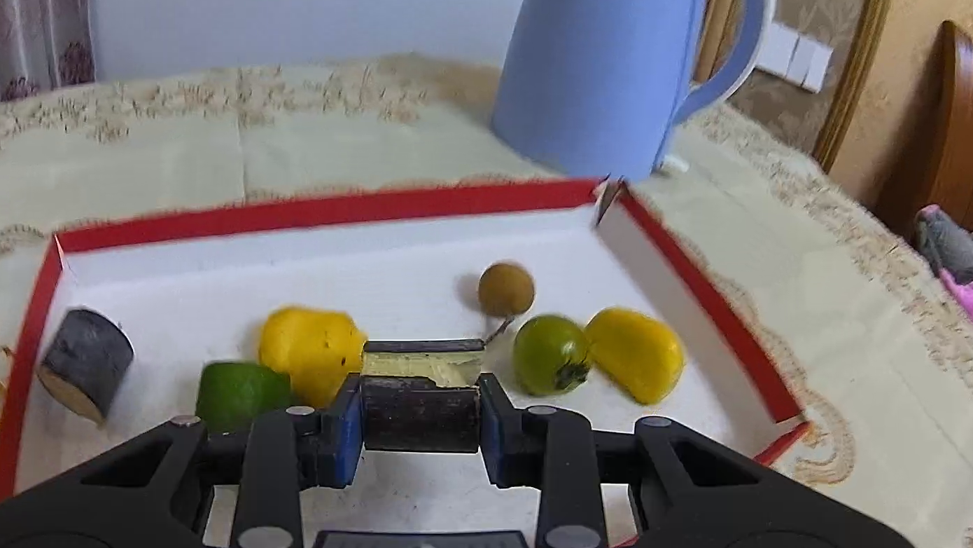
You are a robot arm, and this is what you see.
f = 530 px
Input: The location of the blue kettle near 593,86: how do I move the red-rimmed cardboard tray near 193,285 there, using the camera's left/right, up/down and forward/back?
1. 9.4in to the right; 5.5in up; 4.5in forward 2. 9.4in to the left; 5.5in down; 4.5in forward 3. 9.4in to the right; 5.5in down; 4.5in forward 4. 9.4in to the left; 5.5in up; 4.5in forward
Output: 1
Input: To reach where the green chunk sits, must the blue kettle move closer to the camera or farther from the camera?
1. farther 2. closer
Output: 2
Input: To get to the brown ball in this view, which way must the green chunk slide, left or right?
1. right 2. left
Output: 1
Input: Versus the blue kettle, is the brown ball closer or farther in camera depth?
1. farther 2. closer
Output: 2
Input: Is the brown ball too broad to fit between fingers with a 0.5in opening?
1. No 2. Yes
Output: 2
